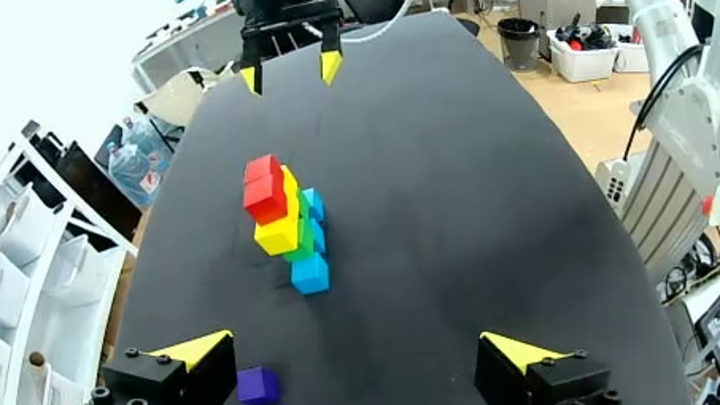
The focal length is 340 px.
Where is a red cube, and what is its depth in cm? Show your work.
Pixel: (266, 192)
Opposite edges: (261, 176), (268, 223)
Apparent size = sqrt((268 - 261)**2 + (223 - 176)**2) = 48 px
Physical size ~ 4.4 cm
Distance = focal length * physical size / apparent size = 340 * 4.4 / 48 = 31.2 cm
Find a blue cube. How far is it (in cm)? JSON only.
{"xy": [309, 275], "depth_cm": 32.9}
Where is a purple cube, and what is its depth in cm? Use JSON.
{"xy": [255, 383], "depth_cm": 27.2}
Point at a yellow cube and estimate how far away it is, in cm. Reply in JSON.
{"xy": [280, 235], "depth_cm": 29.9}
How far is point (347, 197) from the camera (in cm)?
42.1
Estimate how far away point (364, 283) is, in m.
0.34
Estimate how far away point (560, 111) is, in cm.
143.0
